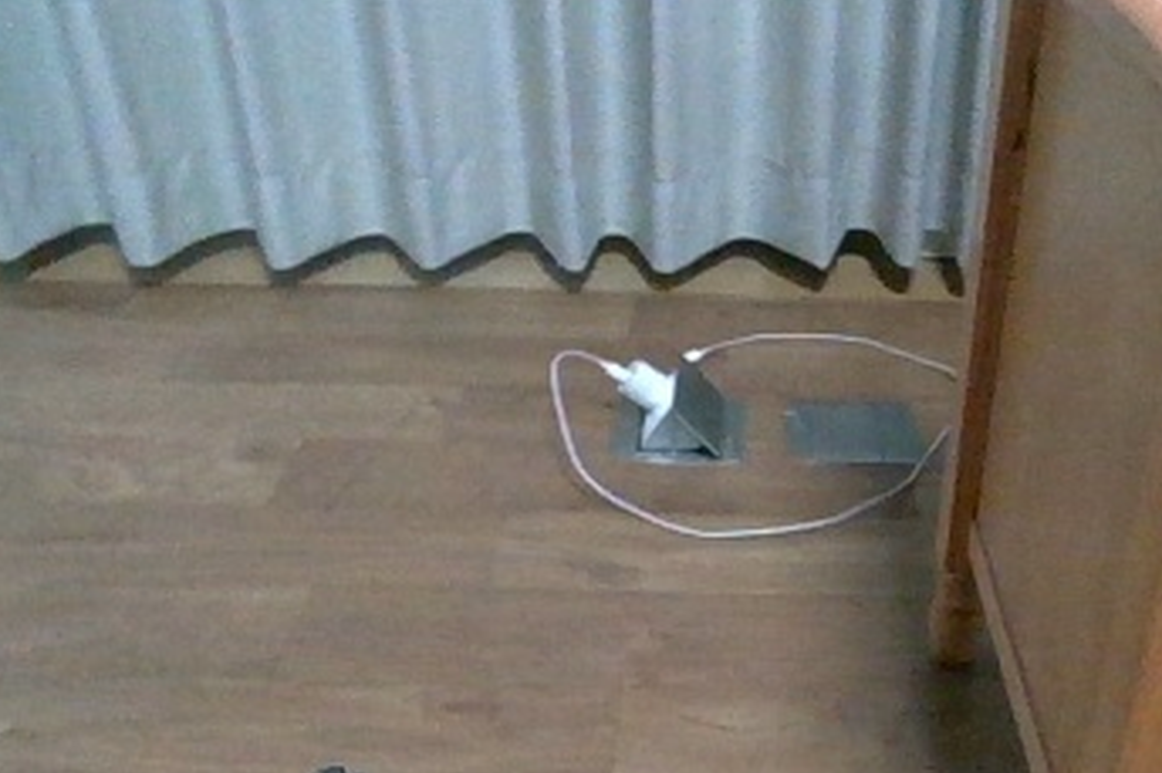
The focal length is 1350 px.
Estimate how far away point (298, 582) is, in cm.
102.3
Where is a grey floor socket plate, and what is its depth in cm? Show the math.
Position in the image: (829, 433)
Endpoints: (788, 433), (920, 433)
Size in pixels = 920 - 788 = 132 px
Physical size: about 12.2 cm
Distance from the camera = focal length * physical size / size in pixels = 1350 * 12.2 / 132 = 124.8 cm
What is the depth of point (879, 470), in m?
1.196
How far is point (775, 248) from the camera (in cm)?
154.8
